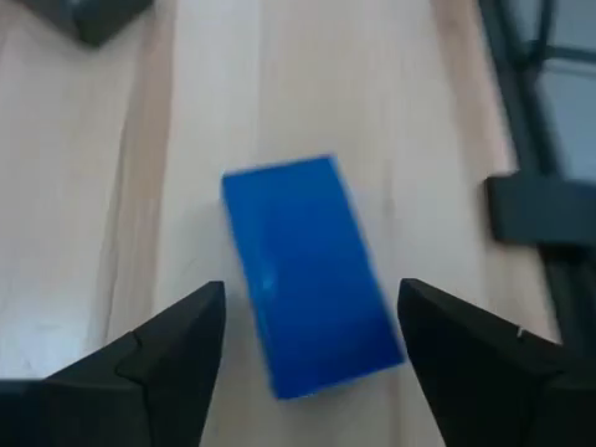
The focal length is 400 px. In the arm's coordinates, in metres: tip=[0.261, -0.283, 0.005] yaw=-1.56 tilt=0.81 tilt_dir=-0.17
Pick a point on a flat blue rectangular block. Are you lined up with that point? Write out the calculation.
Flat blue rectangular block: at (309, 273)
Going straight down, the gripper lands at: (318, 297)
Offset right in the picture ≈ -0.003 m
Offset up in the picture ≈ 0.006 m
Picture right, in the arm's axes = (cos(yaw), sin(yaw)) = (cos(-1.56), sin(-1.56)) = (0.011, -1.000)
Picture up, in the arm's axes = (-sin(yaw), cos(yaw)) = (1.000, 0.011)
Move = offset right × picture right + offset up × picture up = -0.003 × (0.011, -1.000) + 0.006 × (1.000, 0.011) = (0.006, 0.003) m
New position = tip + move = (0.261, -0.283) + (0.006, 0.003) = (0.267, -0.280) m
Distance to move = √(0.006² + 0.003²) = 0.007 m
Lined up (within 0.02 m)? 0.007 < 0.02, so yes
